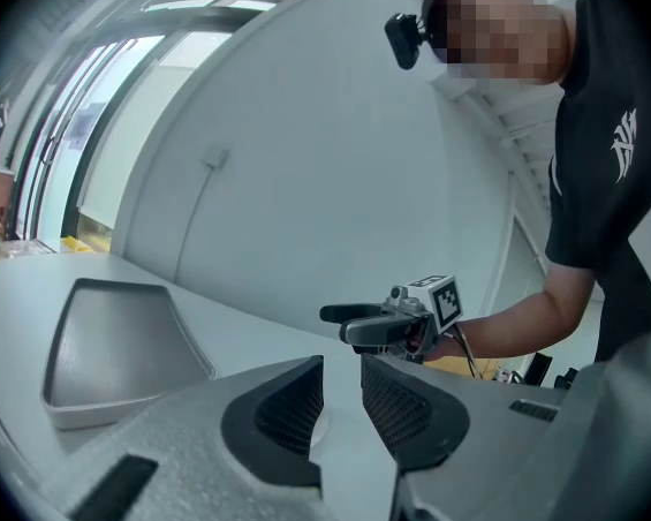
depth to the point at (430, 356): 224 millimeters.
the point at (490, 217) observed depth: 1052 millimeters.
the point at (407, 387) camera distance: 58 millimeters.
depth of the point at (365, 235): 781 millimeters.
